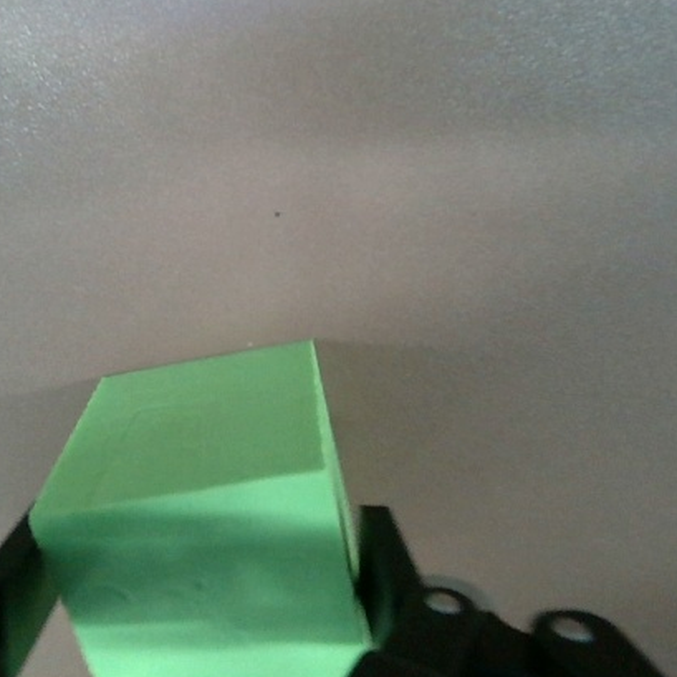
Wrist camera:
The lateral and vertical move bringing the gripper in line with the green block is 2 millimetres to the left and 24 millimetres up.
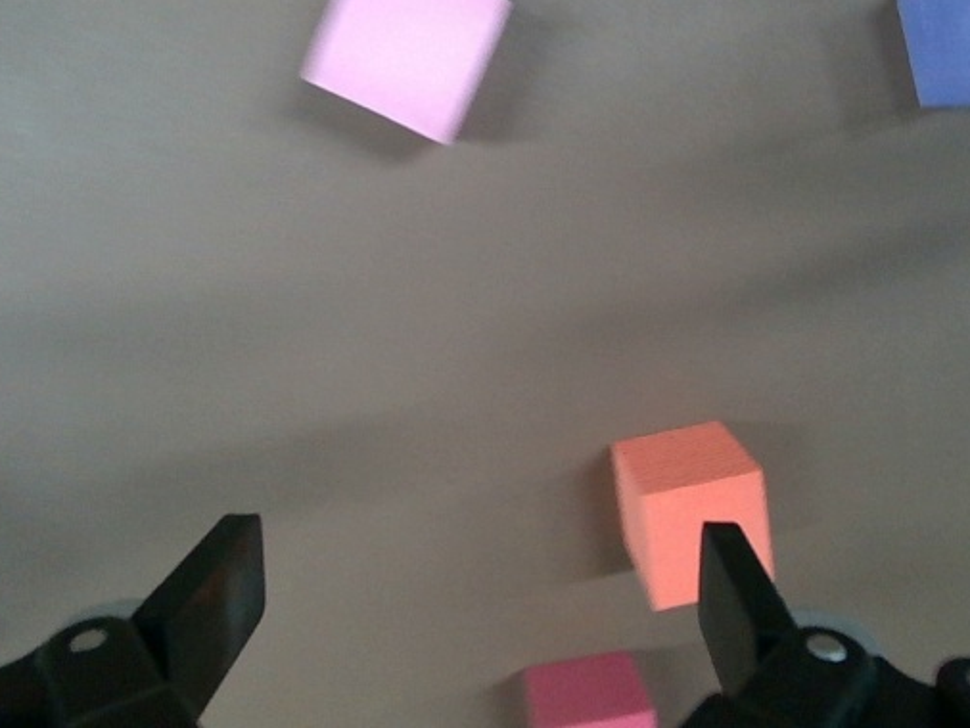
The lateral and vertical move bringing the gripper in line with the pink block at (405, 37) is 38 millimetres to the left and 143 millimetres up.
